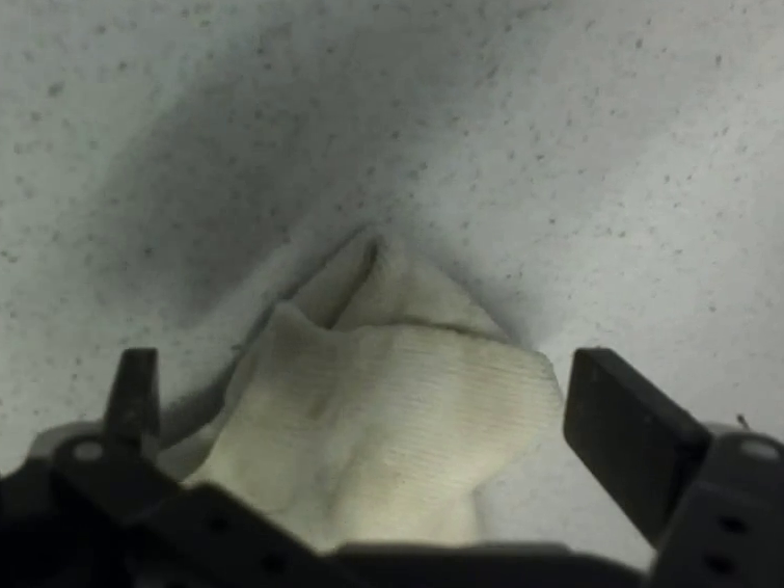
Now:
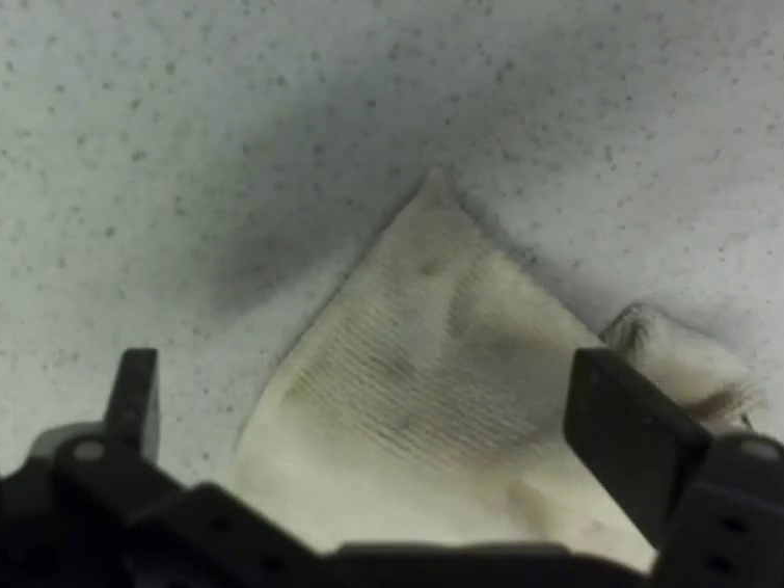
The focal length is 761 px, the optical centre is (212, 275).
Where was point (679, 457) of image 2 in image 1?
on the gripper
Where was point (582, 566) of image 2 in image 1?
on the gripper
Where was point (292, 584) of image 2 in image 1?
on the gripper
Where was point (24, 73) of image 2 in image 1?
out of view
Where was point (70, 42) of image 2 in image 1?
out of view
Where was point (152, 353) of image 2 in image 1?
on the gripper
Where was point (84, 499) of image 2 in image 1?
on the gripper
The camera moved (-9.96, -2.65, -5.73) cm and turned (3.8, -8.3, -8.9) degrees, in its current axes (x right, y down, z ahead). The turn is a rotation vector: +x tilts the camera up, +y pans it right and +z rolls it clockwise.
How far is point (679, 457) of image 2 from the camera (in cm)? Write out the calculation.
Match in image 1: it moves with the camera, so can't triangulate
Estimated depth ~ 12.4 cm
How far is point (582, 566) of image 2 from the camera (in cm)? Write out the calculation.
Match in image 1: it moves with the camera, so can't triangulate
Estimated depth ~ 9.3 cm
